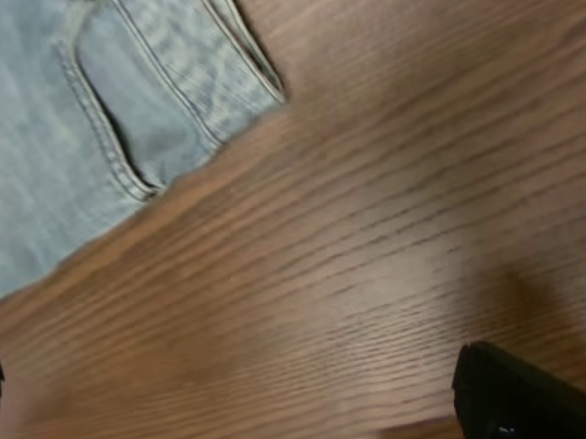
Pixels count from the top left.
Query: In image space from the wrist cam, does the gripper go up or down toward the denim shorts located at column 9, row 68?
Result: up
Query: how far till the fingertips are even with the denim shorts
(Unit: cm) Just the number.
Result: 21.3
Query: Side offset from my fingertips to the denim shorts? (Unit: cm)
Result: left by 12.8
